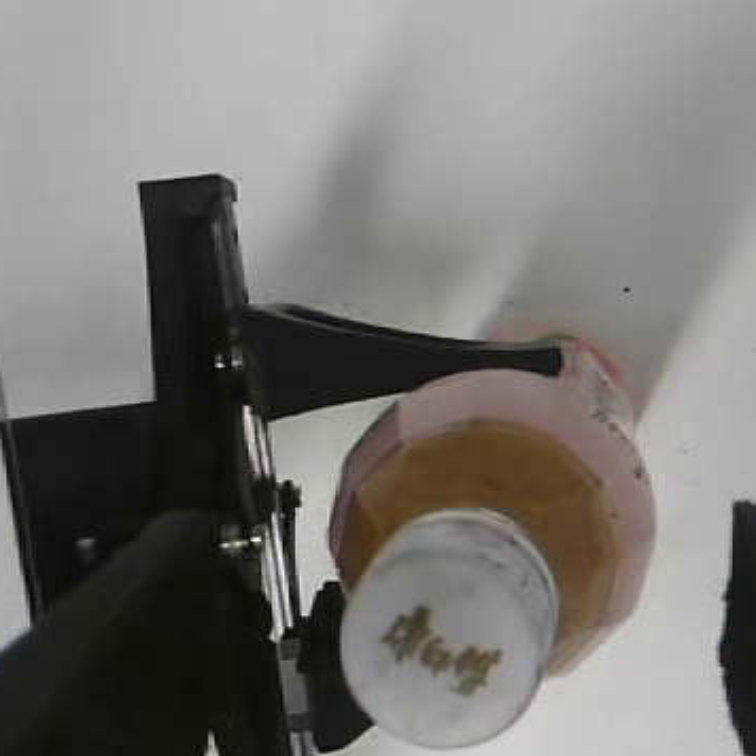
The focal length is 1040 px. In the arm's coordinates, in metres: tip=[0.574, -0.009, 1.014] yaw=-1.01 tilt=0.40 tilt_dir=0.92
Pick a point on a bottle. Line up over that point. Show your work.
Bottle: at (512, 480)
Where the gripper would land: (489, 555)
Gap right in the picture: about 0.000 m
Gap up in the picture: about 0.004 m
Picture right, in the arm's axes = (cos(yaw), sin(yaw)) = (cos(-1.01), sin(-1.01)) = (0.532, -0.847)
Picture up, in the arm's axes = (-sin(yaw), cos(yaw)) = (0.847, 0.532)
Move = gap right * picture right + gap up * picture up = 0.000 * (0.532, -0.847) + 0.004 * (0.847, 0.532) = (0.003, 0.002) m
New position = tip + move = (0.574, -0.009) + (0.003, 0.002) = (0.577, -0.007) m
Distance to move = sqrt(0.003^2 + 0.002^2) = 0.004 m
Lined up before moving (within 0.02 m)? 0.004 < 0.02, so yes
